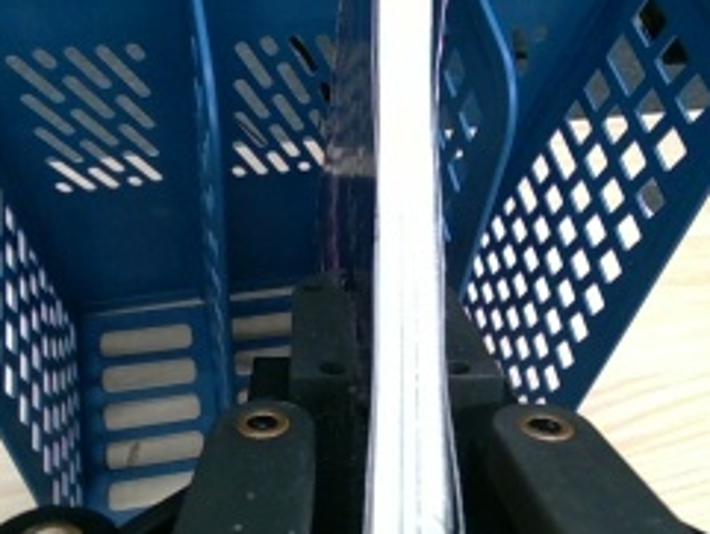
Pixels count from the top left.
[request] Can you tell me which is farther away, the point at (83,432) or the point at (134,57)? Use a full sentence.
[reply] Of the point at (83,432) and the point at (134,57), the one with the larger depth is the point at (83,432).
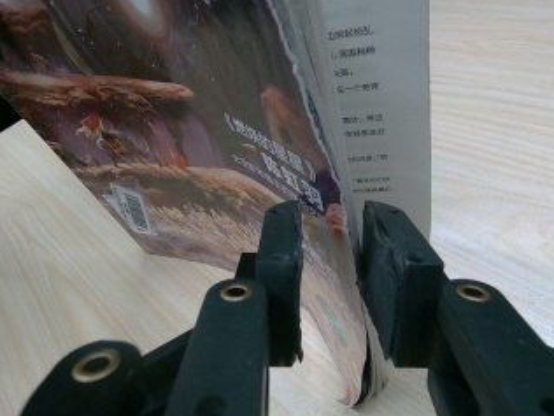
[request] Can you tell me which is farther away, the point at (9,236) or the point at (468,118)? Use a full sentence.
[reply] Of the point at (9,236) and the point at (468,118), the one with the larger depth is the point at (9,236).
